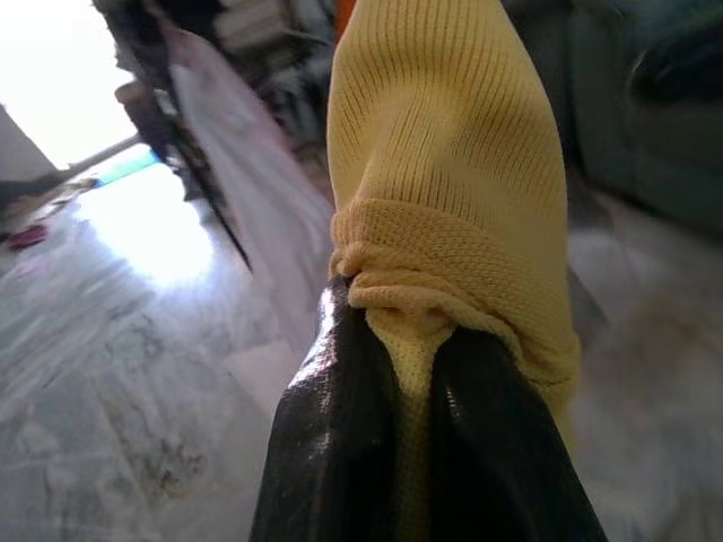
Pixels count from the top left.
What is the depth value of the point at (321, 363)? Report lengths in cm. Answer in JSON.
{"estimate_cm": 6.2}
What is the depth value of the point at (418, 241)? Report lengths in cm. Answer in JSON.
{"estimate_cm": 7.5}
What is the depth value of the point at (548, 388)? Report lengths in cm. Answer in JSON.
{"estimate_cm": 9.1}
What is the depth value of the point at (219, 411)? Report lengths in cm. Answer in JSON.
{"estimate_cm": 106.7}
